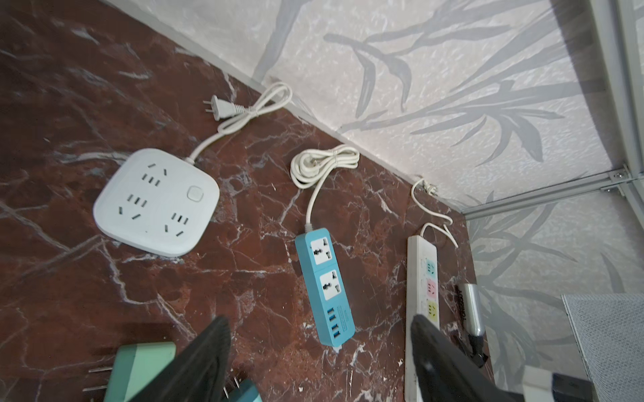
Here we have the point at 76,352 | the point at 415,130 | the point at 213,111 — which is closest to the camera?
the point at 76,352

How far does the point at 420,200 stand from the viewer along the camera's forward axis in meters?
0.640

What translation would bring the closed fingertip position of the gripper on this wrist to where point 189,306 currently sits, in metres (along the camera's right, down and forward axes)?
(-0.151, 0.064, 0.165)

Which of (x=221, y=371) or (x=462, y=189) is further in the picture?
(x=462, y=189)

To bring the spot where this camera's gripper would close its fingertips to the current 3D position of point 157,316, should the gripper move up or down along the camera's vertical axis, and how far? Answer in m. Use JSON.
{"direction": "down", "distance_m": 0.065}

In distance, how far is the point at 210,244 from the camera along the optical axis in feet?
0.954

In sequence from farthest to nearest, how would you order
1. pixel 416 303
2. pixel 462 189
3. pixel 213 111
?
pixel 462 189, pixel 416 303, pixel 213 111

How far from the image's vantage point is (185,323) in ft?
0.831

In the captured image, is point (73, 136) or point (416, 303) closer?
point (73, 136)

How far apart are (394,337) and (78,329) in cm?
45.1

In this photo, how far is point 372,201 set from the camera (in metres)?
0.511

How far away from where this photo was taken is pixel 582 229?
0.604 metres

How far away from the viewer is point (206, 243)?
0.945ft

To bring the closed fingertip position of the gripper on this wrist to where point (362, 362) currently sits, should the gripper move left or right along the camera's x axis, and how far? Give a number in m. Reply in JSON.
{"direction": "right", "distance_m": 0.071}

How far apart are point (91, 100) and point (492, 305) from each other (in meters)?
1.012

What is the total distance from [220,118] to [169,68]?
9.0 cm

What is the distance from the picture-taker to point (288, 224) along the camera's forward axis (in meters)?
0.368

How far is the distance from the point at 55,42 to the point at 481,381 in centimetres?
44.6

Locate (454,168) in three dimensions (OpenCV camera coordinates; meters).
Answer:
(0.370, -0.083, 0.625)

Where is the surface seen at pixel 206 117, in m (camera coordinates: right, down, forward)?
(-0.170, -0.114, 0.335)

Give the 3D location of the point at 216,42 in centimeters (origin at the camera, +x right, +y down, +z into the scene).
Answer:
(-17.4, -24.5, 37.5)

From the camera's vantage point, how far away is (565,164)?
578 millimetres

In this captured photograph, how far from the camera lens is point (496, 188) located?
27.68 inches

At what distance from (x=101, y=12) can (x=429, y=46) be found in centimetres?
46.0

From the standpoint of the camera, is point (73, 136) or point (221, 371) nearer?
point (221, 371)

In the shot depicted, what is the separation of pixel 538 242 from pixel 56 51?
106.2cm

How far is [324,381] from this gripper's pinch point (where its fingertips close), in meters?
0.308
